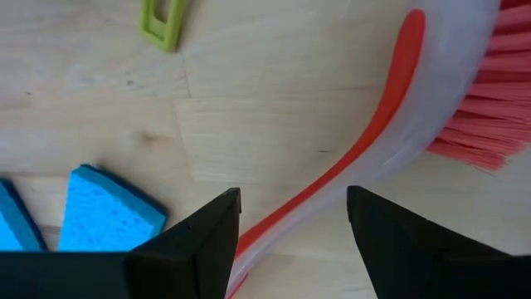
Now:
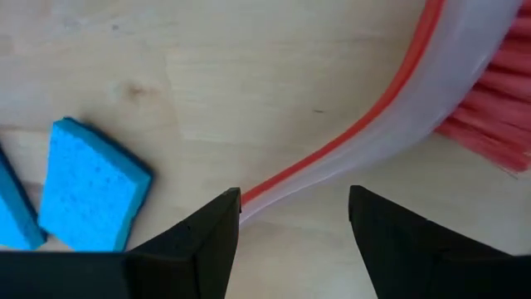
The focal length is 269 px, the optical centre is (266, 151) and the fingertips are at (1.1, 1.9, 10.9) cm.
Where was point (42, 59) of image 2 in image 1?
[60, 112]
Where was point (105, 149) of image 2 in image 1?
[122, 193]
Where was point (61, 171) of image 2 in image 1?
[79, 215]
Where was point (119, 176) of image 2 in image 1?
[136, 218]
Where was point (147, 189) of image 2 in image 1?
[162, 229]
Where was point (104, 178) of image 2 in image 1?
[120, 221]
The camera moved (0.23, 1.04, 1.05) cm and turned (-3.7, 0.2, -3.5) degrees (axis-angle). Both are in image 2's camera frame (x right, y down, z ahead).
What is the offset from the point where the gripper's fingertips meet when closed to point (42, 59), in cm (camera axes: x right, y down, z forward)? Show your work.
Same point in image 1: (60, 112)
Lens distortion: small
Without the rotation = (60, 112) rotated by (3.7, -0.2, 3.5) degrees = (59, 81)
Parallax in y = 81 - 59 = 22 px
Pixels from centre = 81 - 151 = -70 px
Depth = (focal length · move down - pixels from centre · move ahead) / parallax = (269 · 1.04 - (-70) · 1.05) / 22 = (279.76 - (-73.5)) / 22 = 353.26 / 22 = 16.1 cm
Right of the camera ≈ -13.6 cm
Down from the camera ≈ -5.6 cm
From the fingertips = (right, down, depth) - fingertips = (-13.6, -5.6, 16.1) - (1.1, 1.9, 10.9) = (-14.7, -7.5, 5.2) cm
Would the fingertips close on that exact spot? no
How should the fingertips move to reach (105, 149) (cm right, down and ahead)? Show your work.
Same point in image 1: (122, 193)
Lens distortion: small
Without the rotation = (122, 193) rotated by (3.7, -0.2, 3.5) degrees = (120, 167)
Parallax in y = 167 - 149 = 18 px
Pixels from centre = 167 - 151 = 16 px
Depth = (focal length · move down - pixels from centre · move ahead) / parallax = (269 · 1.04 - 16 · 1.05) / 18 = (279.76 - 16.8) / 18 = 262.96 / 18 = 14.6 cm
Right of the camera = (x - centre x) · depth / focal length = (105 - 266) · 14.6 / 269 = -8.7 cm
Down from the camera = (y - centre y) · depth / focal length = (149 - 151) · 14.6 / 269 = -0.1 cm
From the fingertips = (right, down, depth) - fingertips = (-8.7, -0.1, 14.6) - (1.1, 1.9, 10.9) = (-9.8, -2.0, 3.7) cm
Would the fingertips close on that exact spot? no
